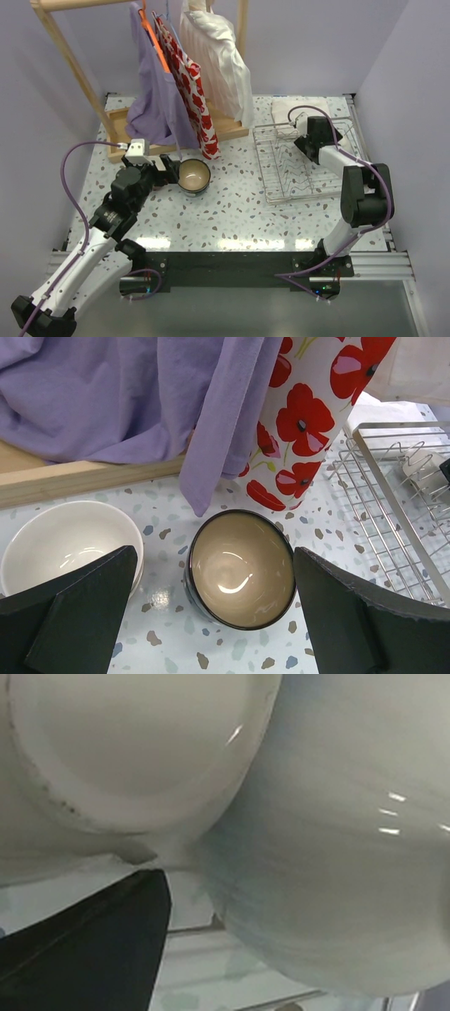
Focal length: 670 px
deeper of the surface at column 136, row 934 and the surface at column 324, row 969 - The surface at column 324, row 969.
estimated depth of the white bowl @ column 383, row 828 - 0.149 m.
distance camera to the surface at column 365, row 790 - 0.150 m.
distance camera to the surface at column 434, row 788 - 0.151 m.
depth at the surface at column 100, row 930 - 0.122 m.
